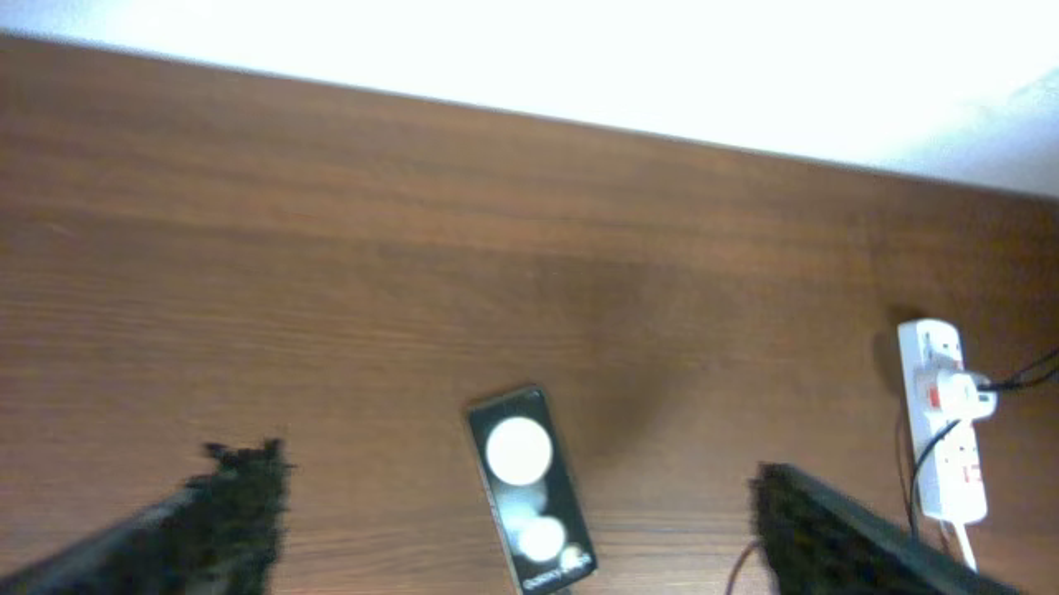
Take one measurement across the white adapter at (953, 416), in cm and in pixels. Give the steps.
True size ~ 20.9 cm
Edge pixels: (941, 322), (967, 523)
Apparent size = sqrt((967 - 941)**2 + (523 - 322)**2) = 203 px
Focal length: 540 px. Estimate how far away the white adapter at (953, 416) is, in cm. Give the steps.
Distance = focal length * true size / apparent size = 540 * 20.9 / 203 = 55.6 cm
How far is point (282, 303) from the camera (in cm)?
44.1
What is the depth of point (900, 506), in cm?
55.2
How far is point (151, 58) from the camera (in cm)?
45.7
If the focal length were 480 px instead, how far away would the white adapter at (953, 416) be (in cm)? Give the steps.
Distance = focal length * true size / apparent size = 480 * 20.9 / 203 = 49.4 cm
